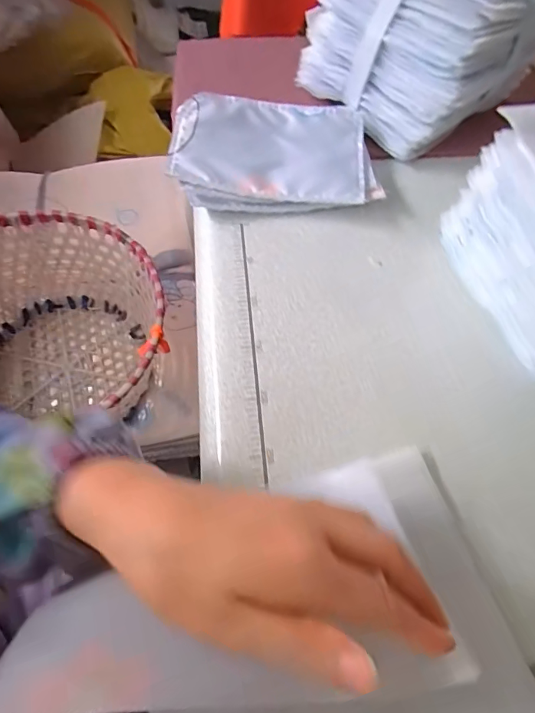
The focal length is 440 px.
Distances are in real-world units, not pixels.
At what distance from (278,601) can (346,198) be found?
0.392 m

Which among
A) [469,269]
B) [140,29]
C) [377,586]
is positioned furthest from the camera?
[140,29]

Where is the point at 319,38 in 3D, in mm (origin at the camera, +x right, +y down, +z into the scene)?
(60, -370, 501)

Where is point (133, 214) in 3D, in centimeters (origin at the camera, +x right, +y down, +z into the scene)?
(-33.8, -35.8, 109.1)

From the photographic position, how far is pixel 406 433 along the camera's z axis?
366mm

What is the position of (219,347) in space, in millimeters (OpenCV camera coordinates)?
(-44, -9, 401)

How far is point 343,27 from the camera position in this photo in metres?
0.472

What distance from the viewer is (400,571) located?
0.215m

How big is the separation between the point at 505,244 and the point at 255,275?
225 millimetres

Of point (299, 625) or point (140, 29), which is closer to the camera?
point (299, 625)

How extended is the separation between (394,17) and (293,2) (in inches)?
25.71

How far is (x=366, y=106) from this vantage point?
50.6 centimetres

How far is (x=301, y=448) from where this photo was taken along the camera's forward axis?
359 mm

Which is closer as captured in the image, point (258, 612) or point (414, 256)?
point (258, 612)

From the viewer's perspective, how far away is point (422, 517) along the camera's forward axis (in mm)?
331

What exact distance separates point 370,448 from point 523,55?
0.486 metres

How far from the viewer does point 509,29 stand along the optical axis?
42.4 centimetres

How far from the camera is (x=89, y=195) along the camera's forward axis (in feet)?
3.640

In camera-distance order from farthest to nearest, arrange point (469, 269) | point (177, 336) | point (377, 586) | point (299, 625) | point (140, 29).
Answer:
1. point (140, 29)
2. point (177, 336)
3. point (469, 269)
4. point (377, 586)
5. point (299, 625)

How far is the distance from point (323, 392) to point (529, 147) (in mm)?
251

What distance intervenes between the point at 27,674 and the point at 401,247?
1.424 ft

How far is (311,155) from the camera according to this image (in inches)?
18.99
